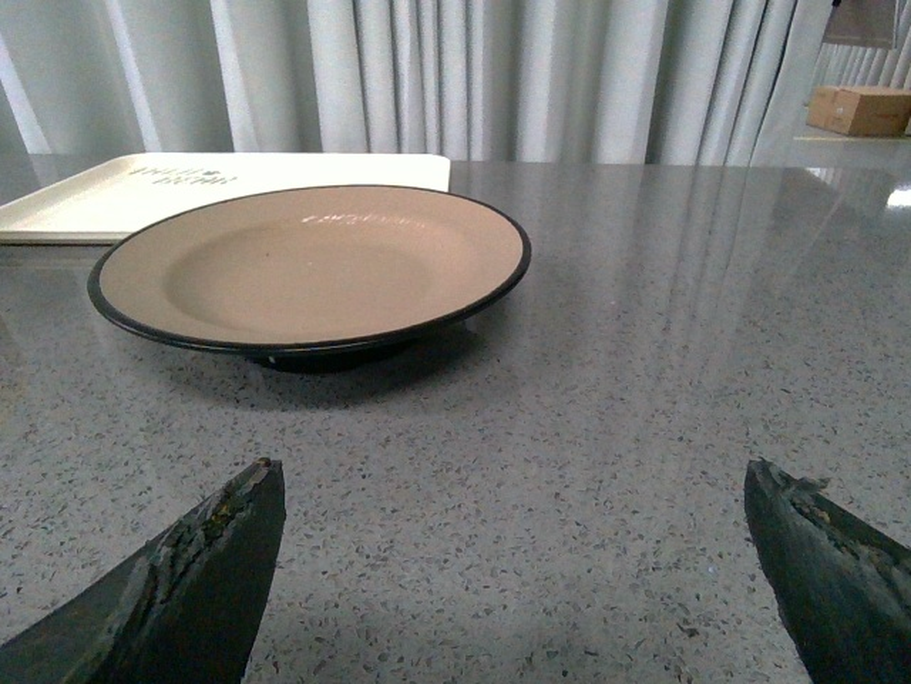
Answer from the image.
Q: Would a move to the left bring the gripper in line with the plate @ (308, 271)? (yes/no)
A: Yes
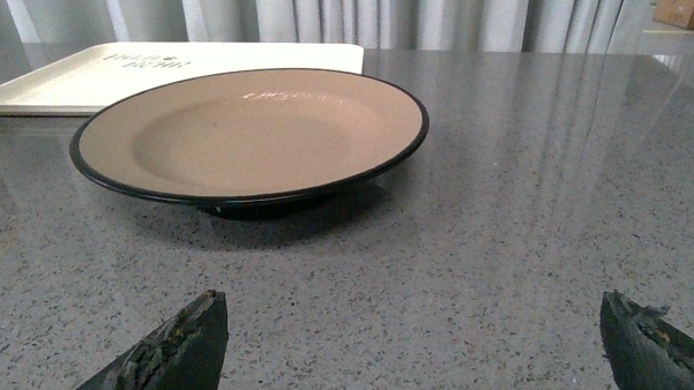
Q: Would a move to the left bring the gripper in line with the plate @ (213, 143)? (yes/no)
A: Yes
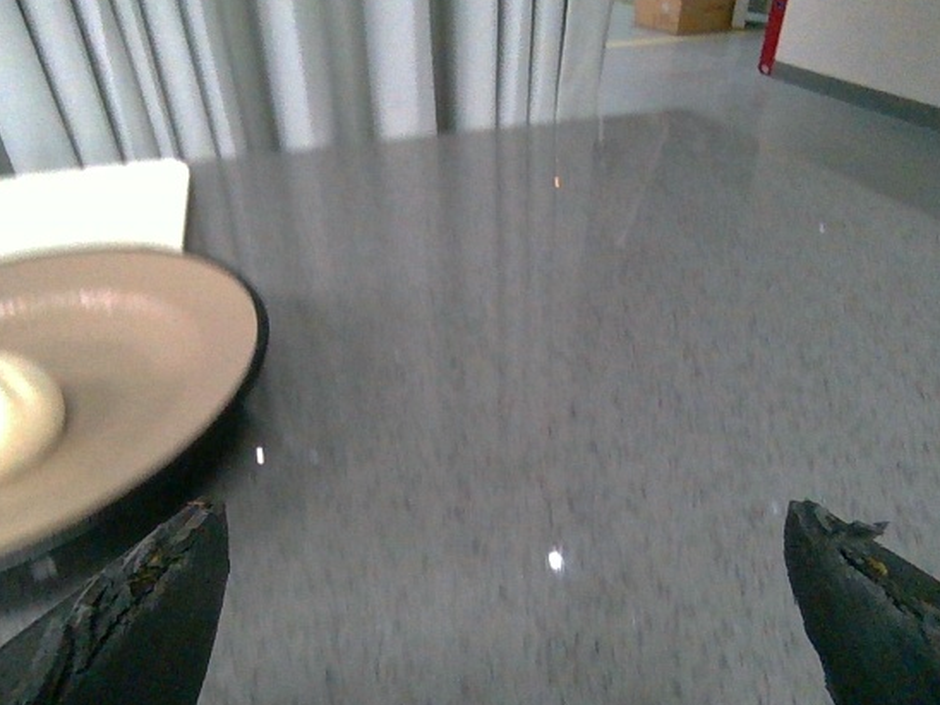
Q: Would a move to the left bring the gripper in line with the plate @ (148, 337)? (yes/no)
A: Yes
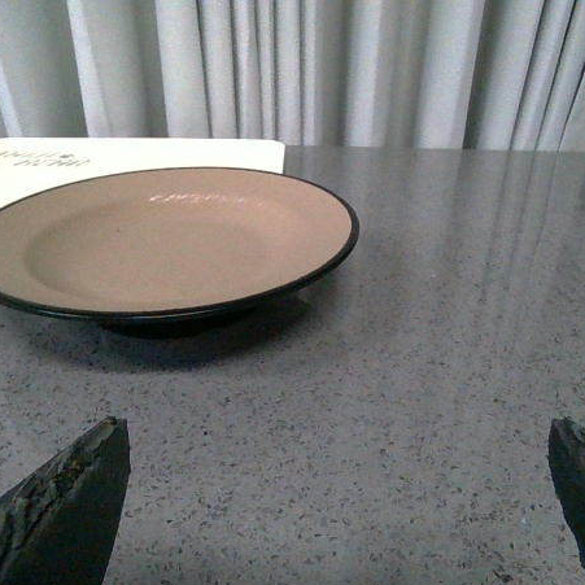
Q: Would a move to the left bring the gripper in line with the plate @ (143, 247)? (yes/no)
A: Yes
